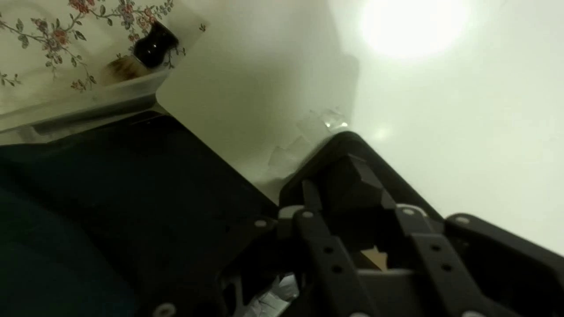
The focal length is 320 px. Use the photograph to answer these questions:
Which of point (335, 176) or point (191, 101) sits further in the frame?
point (191, 101)

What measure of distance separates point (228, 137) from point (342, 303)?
13.5 centimetres

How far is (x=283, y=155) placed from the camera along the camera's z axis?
7.64 inches

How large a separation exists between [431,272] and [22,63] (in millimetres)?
540

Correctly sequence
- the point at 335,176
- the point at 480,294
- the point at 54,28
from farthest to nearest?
the point at 54,28
the point at 335,176
the point at 480,294

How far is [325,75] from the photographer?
0.585 ft

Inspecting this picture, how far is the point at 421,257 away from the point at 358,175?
56mm

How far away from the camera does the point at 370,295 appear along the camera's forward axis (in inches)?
3.43

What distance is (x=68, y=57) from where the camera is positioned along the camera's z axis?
1.401 feet

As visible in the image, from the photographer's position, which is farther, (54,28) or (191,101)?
(54,28)

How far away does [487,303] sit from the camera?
74 millimetres

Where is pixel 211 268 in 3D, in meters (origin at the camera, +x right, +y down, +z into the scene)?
(-0.022, 0.032, 0.097)

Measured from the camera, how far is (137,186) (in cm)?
24.8

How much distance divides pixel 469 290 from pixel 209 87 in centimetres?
15.4

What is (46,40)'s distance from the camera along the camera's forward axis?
420 millimetres

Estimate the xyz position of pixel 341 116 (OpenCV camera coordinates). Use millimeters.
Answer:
(33, -26, 185)

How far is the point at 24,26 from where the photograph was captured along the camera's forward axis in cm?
41.5

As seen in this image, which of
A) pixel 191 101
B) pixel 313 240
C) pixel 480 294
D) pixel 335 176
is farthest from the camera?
pixel 191 101

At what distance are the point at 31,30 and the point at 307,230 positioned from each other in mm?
490

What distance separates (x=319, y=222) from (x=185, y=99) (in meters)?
0.111

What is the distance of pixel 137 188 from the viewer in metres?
0.247

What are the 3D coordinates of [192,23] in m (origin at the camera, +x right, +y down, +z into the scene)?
(-0.118, -0.176, 0.415)

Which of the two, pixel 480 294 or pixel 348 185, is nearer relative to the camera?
pixel 480 294
